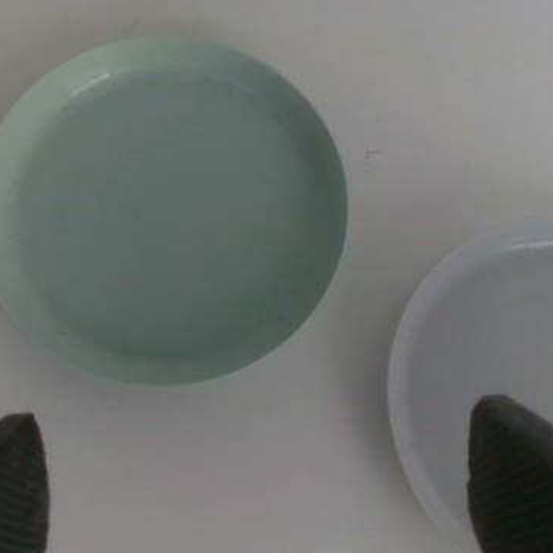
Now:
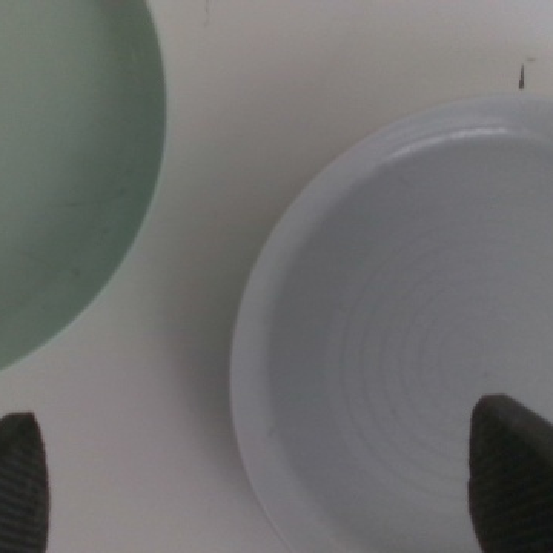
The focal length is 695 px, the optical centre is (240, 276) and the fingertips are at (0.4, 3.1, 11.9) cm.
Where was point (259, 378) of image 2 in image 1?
[405, 403]
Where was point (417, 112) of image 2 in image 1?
[505, 225]
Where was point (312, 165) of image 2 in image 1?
[434, 259]
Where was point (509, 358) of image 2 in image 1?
out of view
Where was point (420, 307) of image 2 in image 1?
[515, 362]
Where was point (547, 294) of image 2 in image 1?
out of view
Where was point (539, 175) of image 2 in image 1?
out of view
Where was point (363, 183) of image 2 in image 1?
[470, 272]
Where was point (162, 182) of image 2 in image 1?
[342, 260]
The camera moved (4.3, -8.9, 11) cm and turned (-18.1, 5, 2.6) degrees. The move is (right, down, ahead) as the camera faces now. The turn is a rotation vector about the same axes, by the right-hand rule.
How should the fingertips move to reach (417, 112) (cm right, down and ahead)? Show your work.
Match in image 1: (505, 225)
Lens distortion: small
With the camera's turn undone = (505, 225) rotated by (18.1, -5, -2.6) degrees = (447, -16)
Shift in y = -16 − 112 = -128 px
Pixels from centre = -16 − 276 = -292 px
Depth = (focal length × move down − pixels from centre × move ahead) / shift = (695 × (-8.9) − (-292) × 11) / (-128) = (-6185.5 − (-3212)) / (-128) = -2973.5 / (-128) = 23.2 cm
Right of the camera = (x − centre x) × depth / focal length = (417 − 240) × 23.2 / 695 = 5.9 cm
Down from the camera = (y − centre y) × depth / focal length = (112 − 276) × 23.2 / 695 = -5.5 cm
From the fingertips = (right, down, depth) − fingertips = (5.9, -5.5, 23.2) − (0.4, 3.1, 11.9) = (5.5, -8.6, 11.3) cm
Between the fingers? no
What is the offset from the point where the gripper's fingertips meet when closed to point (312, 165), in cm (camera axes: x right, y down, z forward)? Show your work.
Match in image 1: (434, 259)
Lens distortion: small
With the camera's turn undone = (434, 259) rotated by (18.1, -5, -2.6) degrees = (373, 25)
Shift in y = 25 − 165 = -140 px
Pixels from centre = 25 − 276 = -251 px
Depth = (focal length × move down − pixels from centre × move ahead) / shift = (695 × (-8.9) − (-251) × 11) / (-140) = (-6185.5 − (-2761)) / (-140) = -3424.5 / (-140) = 24.5 cm
Right of the camera = (x − centre x) × depth / focal length = (312 − 240) × 24.5 / 695 = 2.5 cm
Down from the camera = (y − centre y) × depth / focal length = (165 − 276) × 24.5 / 695 = -3.9 cm
From the fingertips = (right, down, depth) − fingertips = (2.5, -3.9, 24.5) − (0.4, 3.1, 11.9) = (2.1, -7.0, 12.6) cm
Between the fingers? no
